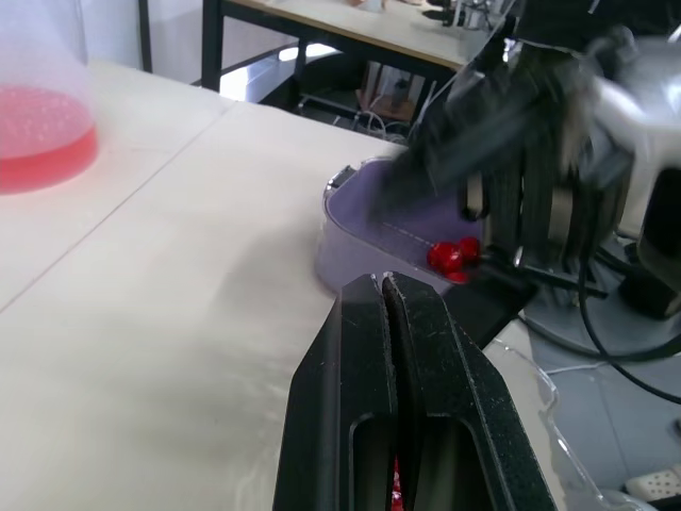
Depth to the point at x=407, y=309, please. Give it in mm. about 72 mm
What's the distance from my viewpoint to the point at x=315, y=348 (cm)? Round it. about 7 cm
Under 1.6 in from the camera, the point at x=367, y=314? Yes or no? no
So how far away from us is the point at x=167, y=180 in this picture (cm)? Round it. about 43 cm
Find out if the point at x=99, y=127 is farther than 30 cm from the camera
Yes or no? yes
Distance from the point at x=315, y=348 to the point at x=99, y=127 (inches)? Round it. about 21 in
